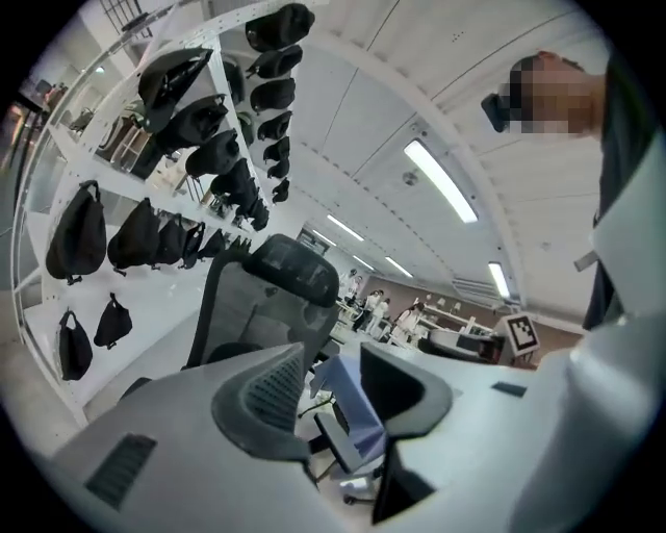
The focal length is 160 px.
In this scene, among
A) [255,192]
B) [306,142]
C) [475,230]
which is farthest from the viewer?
[306,142]

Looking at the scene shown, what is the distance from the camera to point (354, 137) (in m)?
1.888

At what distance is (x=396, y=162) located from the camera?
1.931 metres

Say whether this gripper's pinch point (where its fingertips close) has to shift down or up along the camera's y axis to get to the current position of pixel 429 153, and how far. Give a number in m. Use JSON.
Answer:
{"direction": "up", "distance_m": 1.172}

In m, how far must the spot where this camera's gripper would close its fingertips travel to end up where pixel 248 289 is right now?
0.494

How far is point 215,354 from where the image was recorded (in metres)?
0.408

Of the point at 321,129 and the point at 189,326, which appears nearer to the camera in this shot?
the point at 189,326

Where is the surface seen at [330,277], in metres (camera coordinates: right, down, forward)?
(-0.007, 0.037, 0.616)

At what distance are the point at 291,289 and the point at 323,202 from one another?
180.29 inches

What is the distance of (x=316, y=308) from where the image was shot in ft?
2.123

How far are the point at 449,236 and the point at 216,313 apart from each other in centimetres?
364.1

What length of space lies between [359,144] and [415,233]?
2.354m

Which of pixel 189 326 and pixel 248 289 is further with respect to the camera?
pixel 189 326

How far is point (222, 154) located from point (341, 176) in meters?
2.914

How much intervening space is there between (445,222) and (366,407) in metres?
3.019

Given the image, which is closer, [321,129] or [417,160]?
[417,160]

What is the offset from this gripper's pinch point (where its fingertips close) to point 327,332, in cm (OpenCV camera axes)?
(-2.9, 23.0, 55.1)

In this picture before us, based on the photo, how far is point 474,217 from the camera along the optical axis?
1479 millimetres

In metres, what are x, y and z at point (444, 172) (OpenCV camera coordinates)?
(1.150, -0.981, 1.256)

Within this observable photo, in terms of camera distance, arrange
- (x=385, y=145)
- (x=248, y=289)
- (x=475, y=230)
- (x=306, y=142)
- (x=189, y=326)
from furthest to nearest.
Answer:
(x=306, y=142)
(x=475, y=230)
(x=385, y=145)
(x=189, y=326)
(x=248, y=289)

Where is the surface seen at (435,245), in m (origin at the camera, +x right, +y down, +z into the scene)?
(2.413, -0.539, 3.272)

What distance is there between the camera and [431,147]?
138.4 centimetres

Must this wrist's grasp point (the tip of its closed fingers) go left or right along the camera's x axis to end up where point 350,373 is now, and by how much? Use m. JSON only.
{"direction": "right", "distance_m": 0.106}

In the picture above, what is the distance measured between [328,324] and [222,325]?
1.369 ft

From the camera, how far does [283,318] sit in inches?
22.41

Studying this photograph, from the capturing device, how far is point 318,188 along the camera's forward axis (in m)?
3.980

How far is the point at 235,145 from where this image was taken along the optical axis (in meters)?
0.532
